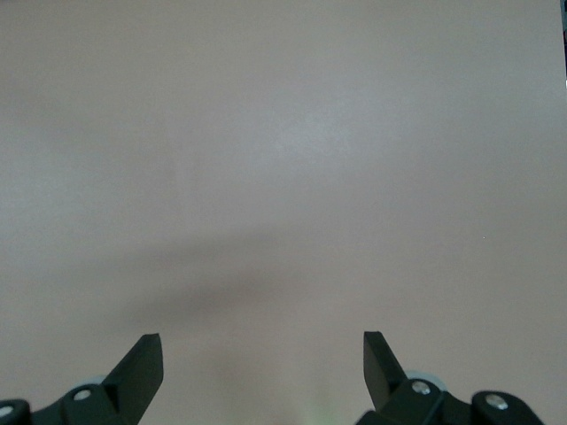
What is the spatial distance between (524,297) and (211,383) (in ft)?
2.16

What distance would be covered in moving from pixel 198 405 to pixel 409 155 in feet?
2.12

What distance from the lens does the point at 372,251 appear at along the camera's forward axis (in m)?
0.67

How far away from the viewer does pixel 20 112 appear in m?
0.62

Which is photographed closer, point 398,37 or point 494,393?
point 494,393

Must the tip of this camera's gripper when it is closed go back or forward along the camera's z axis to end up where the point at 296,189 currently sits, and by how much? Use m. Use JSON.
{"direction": "forward", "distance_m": 0.486}

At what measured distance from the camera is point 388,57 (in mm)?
629

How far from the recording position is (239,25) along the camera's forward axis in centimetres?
61.4

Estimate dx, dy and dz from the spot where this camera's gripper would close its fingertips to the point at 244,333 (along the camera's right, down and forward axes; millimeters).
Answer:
(-72, 176, 512)

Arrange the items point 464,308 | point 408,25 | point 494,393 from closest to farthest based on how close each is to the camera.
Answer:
point 494,393
point 408,25
point 464,308

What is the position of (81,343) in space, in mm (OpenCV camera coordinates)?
(-401, 255, 666)

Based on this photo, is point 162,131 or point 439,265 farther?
point 439,265

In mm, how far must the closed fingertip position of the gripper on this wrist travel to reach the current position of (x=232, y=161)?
509

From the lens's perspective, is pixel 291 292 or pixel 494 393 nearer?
pixel 494 393

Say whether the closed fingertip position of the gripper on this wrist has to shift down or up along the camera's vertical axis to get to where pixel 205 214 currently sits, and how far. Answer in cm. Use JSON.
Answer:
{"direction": "up", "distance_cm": 5.8}

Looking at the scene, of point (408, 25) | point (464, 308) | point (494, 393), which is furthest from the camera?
point (464, 308)

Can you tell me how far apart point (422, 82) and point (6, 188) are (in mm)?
797

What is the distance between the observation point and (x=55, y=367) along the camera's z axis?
0.67 metres

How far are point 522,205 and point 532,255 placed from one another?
10.3 centimetres

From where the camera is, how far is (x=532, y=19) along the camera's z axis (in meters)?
0.63

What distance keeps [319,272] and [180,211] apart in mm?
290

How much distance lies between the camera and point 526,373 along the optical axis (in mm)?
706

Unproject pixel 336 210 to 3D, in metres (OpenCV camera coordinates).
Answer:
(0.096, -0.007, 0.656)

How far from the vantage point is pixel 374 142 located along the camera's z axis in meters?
0.65

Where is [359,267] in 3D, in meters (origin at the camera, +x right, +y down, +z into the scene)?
(0.143, 0.105, 0.669)

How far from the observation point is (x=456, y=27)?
0.63 meters

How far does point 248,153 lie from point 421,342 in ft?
1.67
